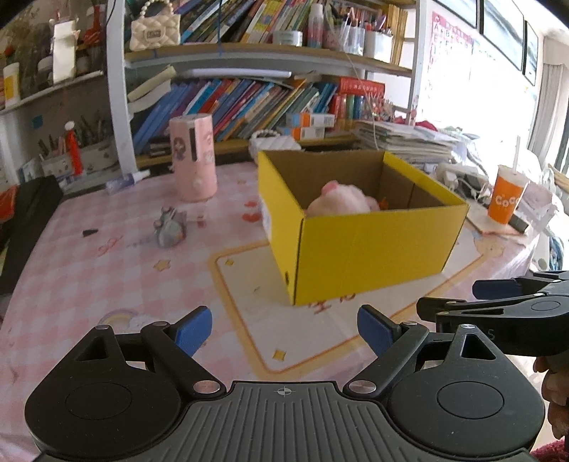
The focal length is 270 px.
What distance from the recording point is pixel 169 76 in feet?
1.758

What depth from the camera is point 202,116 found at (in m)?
0.433

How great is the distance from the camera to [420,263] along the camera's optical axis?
0.314 meters

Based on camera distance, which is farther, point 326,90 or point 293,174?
point 326,90

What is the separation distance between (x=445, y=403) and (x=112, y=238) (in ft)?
1.593

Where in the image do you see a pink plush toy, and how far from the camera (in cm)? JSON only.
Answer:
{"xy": [338, 203], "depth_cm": 27.7}

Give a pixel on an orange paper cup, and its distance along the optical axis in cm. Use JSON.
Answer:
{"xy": [506, 195], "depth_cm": 43.1}

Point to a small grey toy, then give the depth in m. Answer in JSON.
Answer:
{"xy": [170, 227], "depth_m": 0.362}

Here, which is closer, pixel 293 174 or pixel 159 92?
pixel 293 174

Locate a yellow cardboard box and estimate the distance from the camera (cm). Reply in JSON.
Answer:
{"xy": [370, 249], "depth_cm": 27.1}

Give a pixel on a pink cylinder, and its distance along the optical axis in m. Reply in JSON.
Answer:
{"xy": [193, 160], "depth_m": 0.447}

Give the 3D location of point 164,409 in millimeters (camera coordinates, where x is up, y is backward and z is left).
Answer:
(-38, -49, 28)

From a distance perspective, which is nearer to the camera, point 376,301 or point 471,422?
point 471,422

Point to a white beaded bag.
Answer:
(274, 144)

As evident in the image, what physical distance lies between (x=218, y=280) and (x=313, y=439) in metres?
0.303

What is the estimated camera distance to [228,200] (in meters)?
0.506

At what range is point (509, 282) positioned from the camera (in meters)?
0.169

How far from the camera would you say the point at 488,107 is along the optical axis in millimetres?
1414

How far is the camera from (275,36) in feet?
1.838

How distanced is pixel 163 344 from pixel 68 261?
1.367 ft

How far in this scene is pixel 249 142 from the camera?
2.190ft

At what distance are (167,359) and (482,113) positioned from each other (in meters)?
2.291

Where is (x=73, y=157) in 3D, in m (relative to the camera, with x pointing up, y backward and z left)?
(0.217, -0.473, 0.526)
